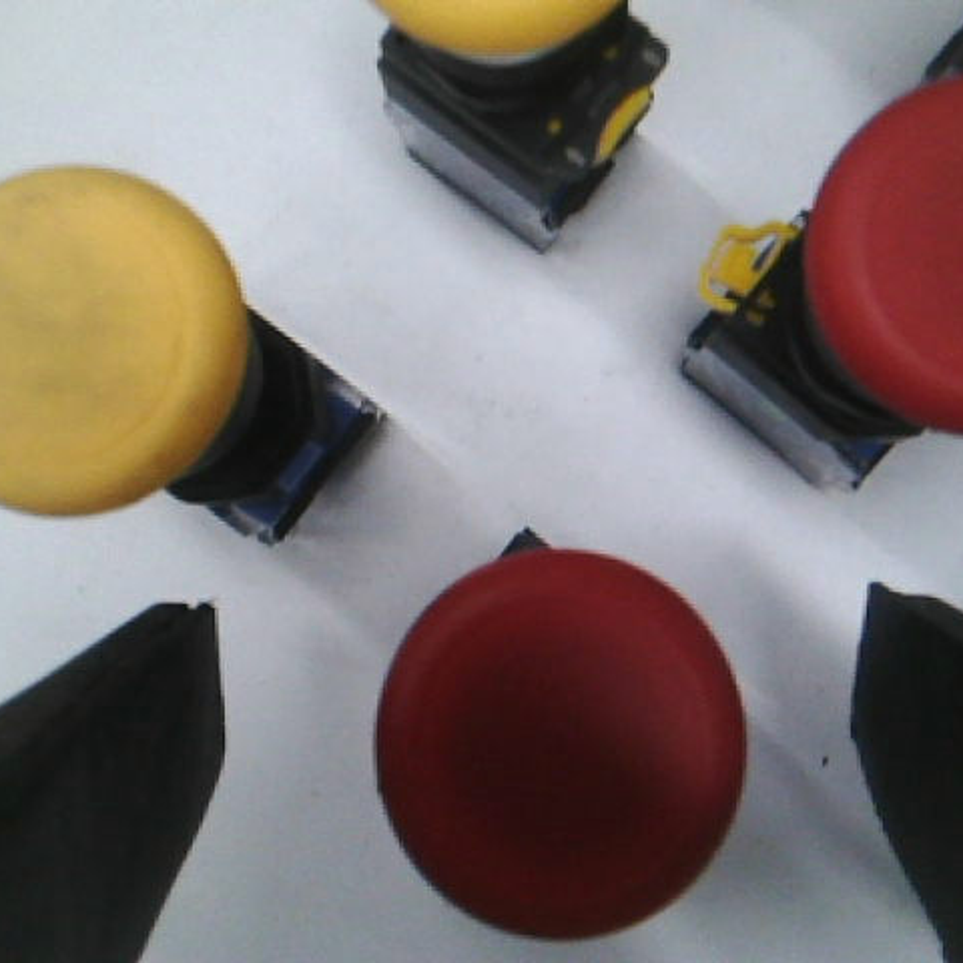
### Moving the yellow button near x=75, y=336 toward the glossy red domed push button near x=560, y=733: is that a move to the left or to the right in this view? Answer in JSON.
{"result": "right"}

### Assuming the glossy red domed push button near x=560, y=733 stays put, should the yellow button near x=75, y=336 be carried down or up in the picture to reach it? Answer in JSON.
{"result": "down"}

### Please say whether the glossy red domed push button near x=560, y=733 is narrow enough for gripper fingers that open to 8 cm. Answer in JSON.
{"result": true}

